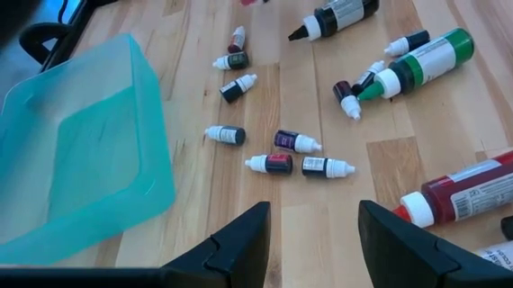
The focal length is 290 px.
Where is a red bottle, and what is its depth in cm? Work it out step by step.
Position in the image: (464, 193)
Opposite edges: (461, 171), (477, 213)
Span in pixels = √((477 - 461)² + (213 - 171)²) = 45 px
Actual span ≈ 3.3 cm
Depth = focal length × actual span / span in pixels = 290 × 3.3 / 45 = 21.3 cm
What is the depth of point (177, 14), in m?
0.51
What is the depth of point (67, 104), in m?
0.42
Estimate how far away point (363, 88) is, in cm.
29.9
